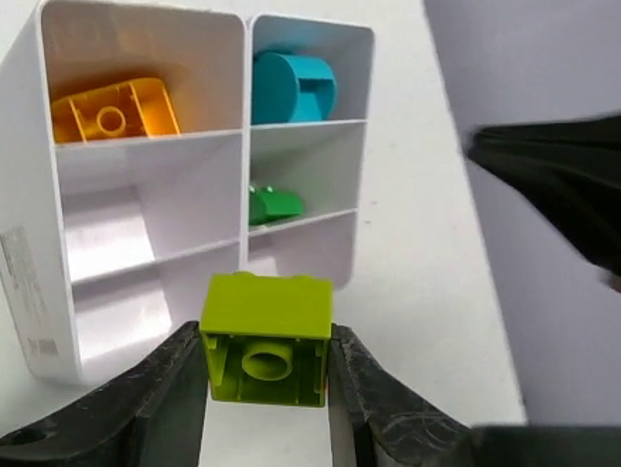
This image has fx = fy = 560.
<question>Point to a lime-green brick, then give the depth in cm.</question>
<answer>268,327, 13.2 cm</answer>
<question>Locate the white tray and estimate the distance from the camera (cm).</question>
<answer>9,229, 25.7 cm</answer>
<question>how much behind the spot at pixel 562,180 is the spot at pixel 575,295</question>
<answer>around 42.1 cm</answer>
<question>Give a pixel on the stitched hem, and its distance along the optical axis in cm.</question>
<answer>stitched hem not found</answer>
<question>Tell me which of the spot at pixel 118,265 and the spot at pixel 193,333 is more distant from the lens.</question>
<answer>the spot at pixel 118,265</answer>
